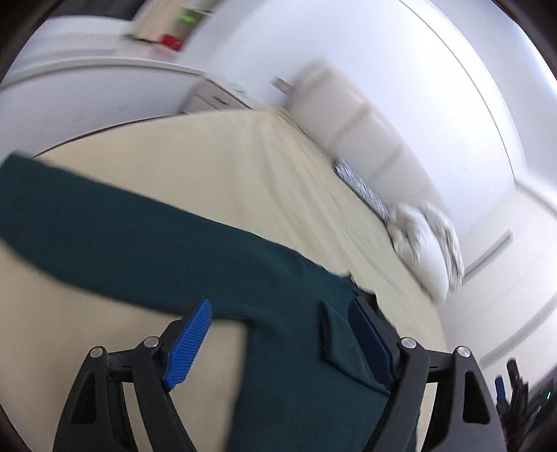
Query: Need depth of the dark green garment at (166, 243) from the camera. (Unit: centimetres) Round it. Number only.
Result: 19
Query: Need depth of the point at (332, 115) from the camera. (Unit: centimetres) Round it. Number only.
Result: 151
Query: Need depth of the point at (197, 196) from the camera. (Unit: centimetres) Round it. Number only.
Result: 28
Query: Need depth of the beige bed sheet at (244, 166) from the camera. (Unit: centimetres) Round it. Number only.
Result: 45
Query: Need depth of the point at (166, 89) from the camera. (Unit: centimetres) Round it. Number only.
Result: 107
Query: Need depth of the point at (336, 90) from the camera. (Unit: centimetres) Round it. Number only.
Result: 143
